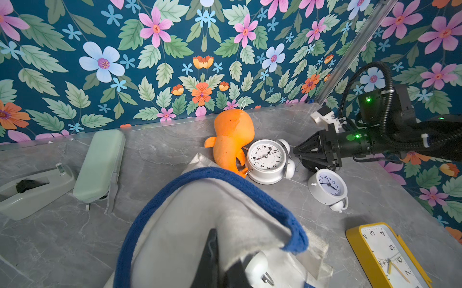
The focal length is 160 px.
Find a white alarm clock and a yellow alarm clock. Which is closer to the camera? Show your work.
White alarm clock: pixel (268, 164), depth ≈ 43.5 cm
Yellow alarm clock: pixel (392, 267), depth ≈ 34.4 cm
Compare the depths: 34.4 < 43.5
Closer: yellow alarm clock
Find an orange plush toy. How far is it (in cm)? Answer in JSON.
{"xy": [233, 123], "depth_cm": 44.9}
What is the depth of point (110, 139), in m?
0.411
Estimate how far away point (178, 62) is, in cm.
44.0
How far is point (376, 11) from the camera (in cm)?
52.6
